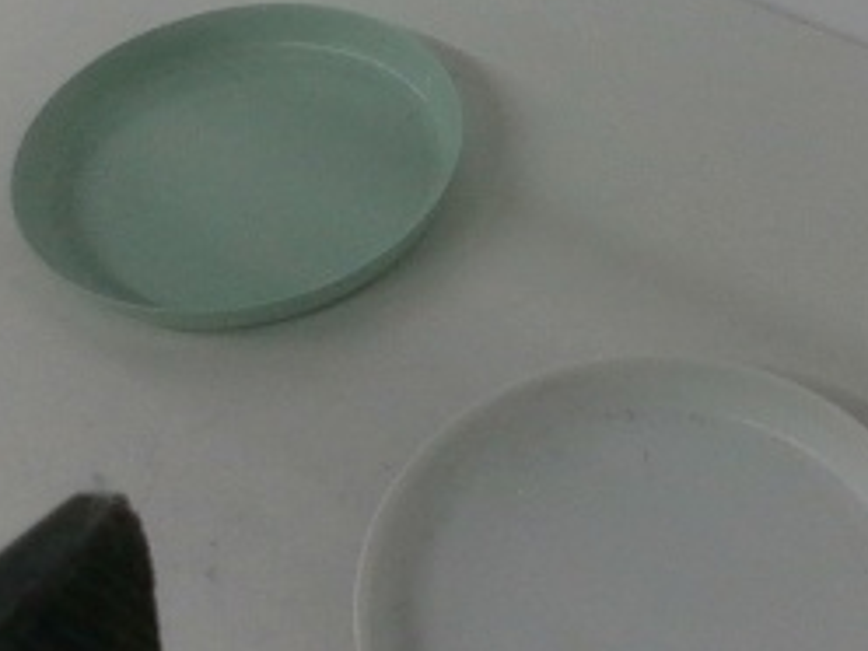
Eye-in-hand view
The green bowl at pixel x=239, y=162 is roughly 0.183 meters across.
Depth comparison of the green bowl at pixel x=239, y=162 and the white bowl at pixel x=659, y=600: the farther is the green bowl.
